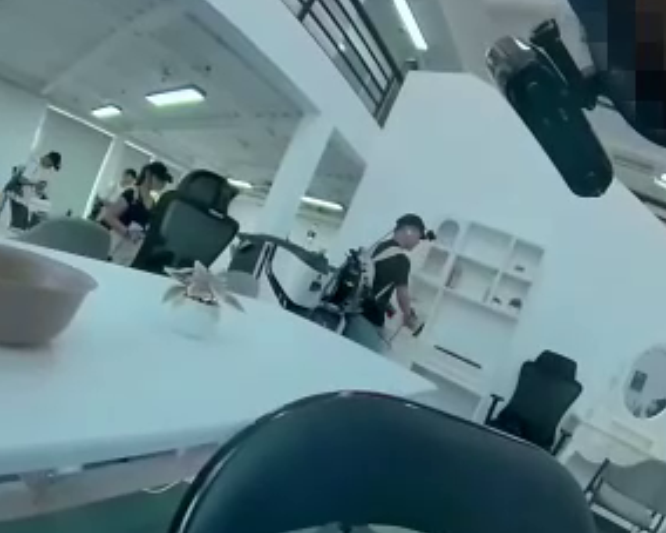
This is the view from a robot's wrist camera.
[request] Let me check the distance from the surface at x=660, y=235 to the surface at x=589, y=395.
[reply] The direct distance between the surface at x=660, y=235 and the surface at x=589, y=395 works out to 1.44m.
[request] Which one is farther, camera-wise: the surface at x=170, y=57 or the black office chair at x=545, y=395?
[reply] Of the surface at x=170, y=57 and the black office chair at x=545, y=395, the one with the larger depth is the surface at x=170, y=57.
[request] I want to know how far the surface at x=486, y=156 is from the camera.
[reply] The z-distance from the camera to the surface at x=486, y=156 is 3.15m.
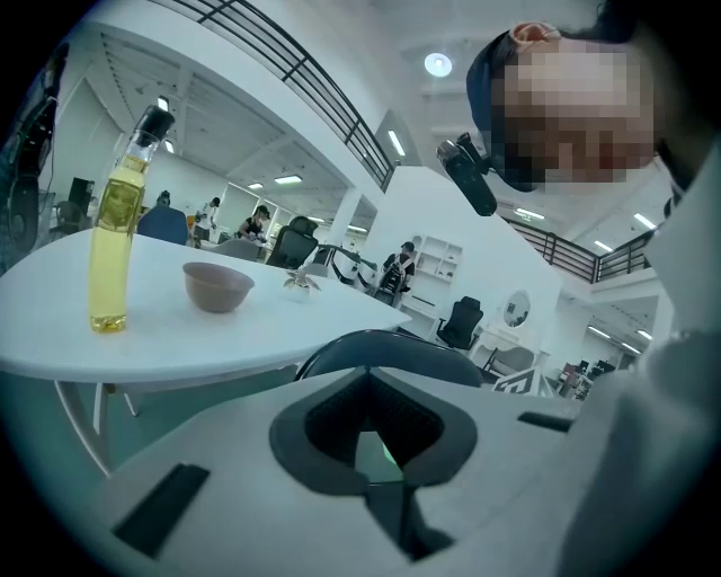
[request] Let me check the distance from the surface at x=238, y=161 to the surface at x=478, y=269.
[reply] The direct distance between the surface at x=238, y=161 and the surface at x=478, y=269 works out to 5.90m.
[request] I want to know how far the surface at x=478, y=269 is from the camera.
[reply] The z-distance from the camera to the surface at x=478, y=269 is 2.52m.
